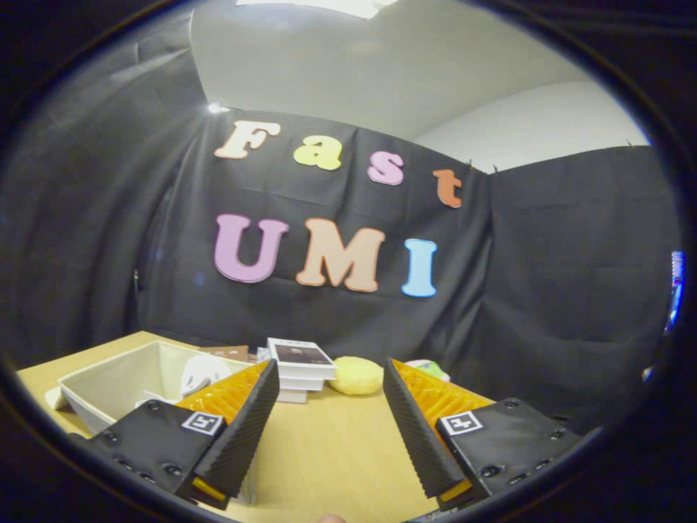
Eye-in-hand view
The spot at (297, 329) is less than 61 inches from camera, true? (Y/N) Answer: Y
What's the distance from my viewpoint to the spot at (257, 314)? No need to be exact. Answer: 37 inches
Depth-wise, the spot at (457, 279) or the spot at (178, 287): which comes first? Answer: the spot at (178, 287)
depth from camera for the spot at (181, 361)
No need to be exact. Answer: 11 inches
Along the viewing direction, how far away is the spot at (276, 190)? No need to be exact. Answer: 40 inches
